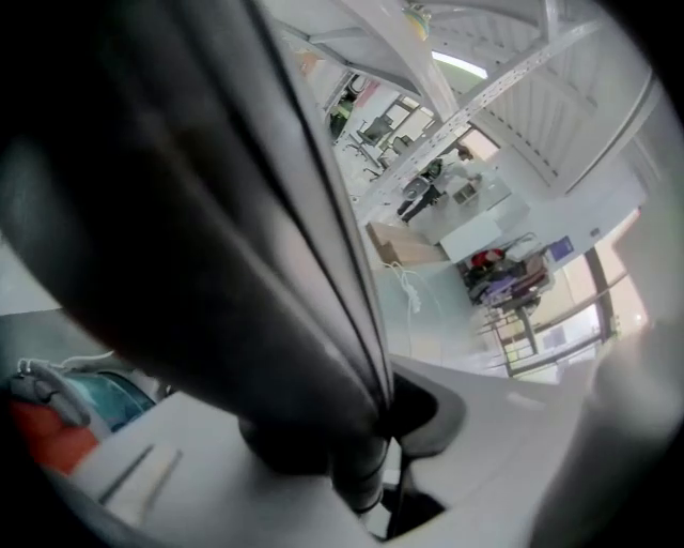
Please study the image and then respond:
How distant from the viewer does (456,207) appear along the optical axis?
260.5 centimetres

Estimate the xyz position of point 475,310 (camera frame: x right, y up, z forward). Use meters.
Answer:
(2.304, -0.671, 2.380)

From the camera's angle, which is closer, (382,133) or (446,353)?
(446,353)

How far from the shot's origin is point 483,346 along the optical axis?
1.922m

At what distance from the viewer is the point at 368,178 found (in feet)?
10.047

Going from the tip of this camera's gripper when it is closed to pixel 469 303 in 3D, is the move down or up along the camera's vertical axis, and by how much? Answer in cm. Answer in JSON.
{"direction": "down", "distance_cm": 46.5}

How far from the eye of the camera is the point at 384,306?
3.007ft

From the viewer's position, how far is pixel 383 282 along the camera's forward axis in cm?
102.7

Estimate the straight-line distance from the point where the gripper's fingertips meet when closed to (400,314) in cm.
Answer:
95.0

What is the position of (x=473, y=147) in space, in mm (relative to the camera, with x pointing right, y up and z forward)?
(2949, 2913, 2521)

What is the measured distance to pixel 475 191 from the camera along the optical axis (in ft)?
7.620

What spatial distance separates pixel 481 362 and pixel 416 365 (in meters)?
2.610

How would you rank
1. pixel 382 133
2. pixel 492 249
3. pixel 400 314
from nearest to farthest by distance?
pixel 400 314 → pixel 492 249 → pixel 382 133

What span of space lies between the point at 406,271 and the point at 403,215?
201.5cm

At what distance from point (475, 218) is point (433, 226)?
32.31 inches

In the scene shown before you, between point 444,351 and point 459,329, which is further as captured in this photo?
point 459,329

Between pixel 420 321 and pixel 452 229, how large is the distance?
8.289 feet

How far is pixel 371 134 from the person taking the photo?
331.2cm

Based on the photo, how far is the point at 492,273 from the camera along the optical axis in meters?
2.218

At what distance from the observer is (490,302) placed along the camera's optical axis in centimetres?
239.1

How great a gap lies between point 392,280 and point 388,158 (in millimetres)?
3019

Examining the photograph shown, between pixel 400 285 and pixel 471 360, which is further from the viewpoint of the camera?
pixel 471 360

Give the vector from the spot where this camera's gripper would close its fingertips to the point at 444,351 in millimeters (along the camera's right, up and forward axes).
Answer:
(793, -586, 1008)

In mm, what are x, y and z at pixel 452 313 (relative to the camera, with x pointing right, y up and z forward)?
(1210, -450, 1602)

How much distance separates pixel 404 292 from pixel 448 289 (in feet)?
3.883

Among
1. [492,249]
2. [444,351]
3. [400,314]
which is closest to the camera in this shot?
[400,314]
